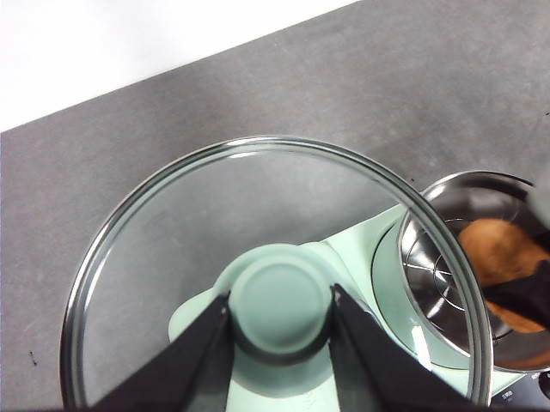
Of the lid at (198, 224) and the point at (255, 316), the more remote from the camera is the lid at (198, 224).
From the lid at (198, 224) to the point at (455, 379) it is 30.7 cm.
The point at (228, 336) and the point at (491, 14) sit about 67.4 cm from each other.
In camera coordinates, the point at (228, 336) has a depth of 10.5 cm.
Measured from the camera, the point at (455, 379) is 34.1 cm away.
